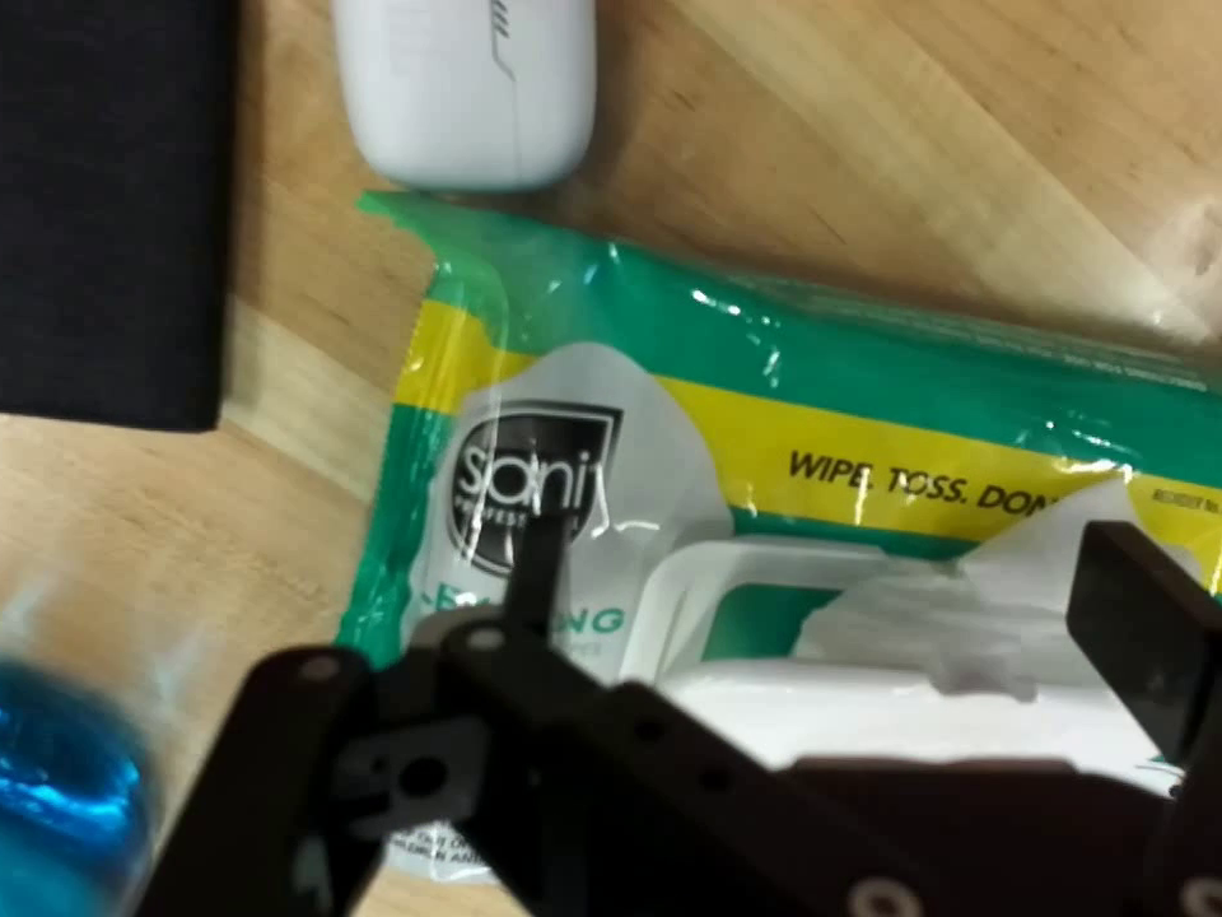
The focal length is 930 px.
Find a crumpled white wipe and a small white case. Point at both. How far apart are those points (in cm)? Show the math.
Crumpled white wipe: at (960, 611), depth ≈ 17.7 cm
Small white case: at (470, 89), depth ≈ 16.7 cm
Difference in the image plane ≈ 13.1 cm
Depth difference = 17.7 - 16.7 = 1.0 cm
Straight-line distance = √(difference in the image plane² + depth difference²) = √(13.1² + 1.0²) = 13.1 cm
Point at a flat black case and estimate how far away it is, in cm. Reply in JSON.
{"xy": [45, 217], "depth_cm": 18.1}
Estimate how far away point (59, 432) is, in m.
0.215
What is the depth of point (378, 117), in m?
0.170
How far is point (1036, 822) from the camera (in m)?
0.089
